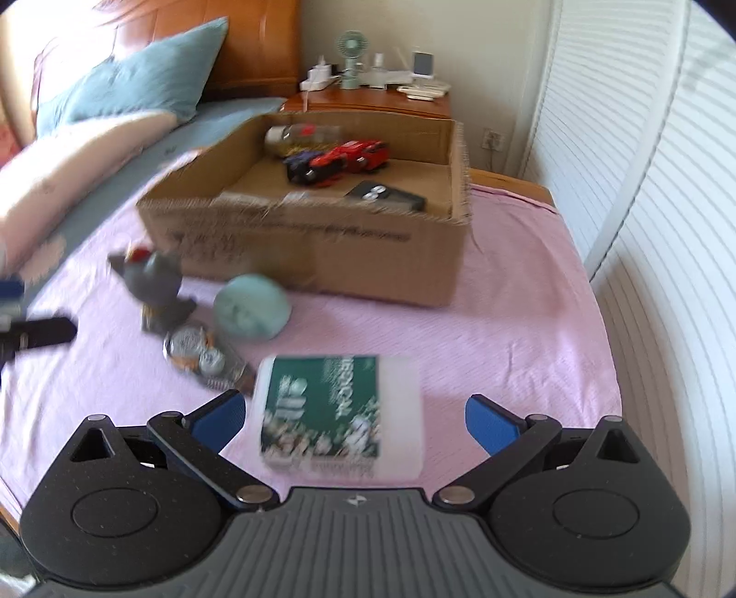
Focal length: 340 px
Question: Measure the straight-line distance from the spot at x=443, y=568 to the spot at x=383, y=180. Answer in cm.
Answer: From the spot at x=443, y=568 to the spot at x=383, y=180 it is 36.3cm.

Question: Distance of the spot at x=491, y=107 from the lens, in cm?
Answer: Looking through the camera, the spot at x=491, y=107 is about 101.9cm away.

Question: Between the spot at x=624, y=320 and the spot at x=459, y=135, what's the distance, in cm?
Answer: The direct distance between the spot at x=624, y=320 and the spot at x=459, y=135 works out to 38.6cm.

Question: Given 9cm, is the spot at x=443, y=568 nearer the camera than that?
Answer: Yes

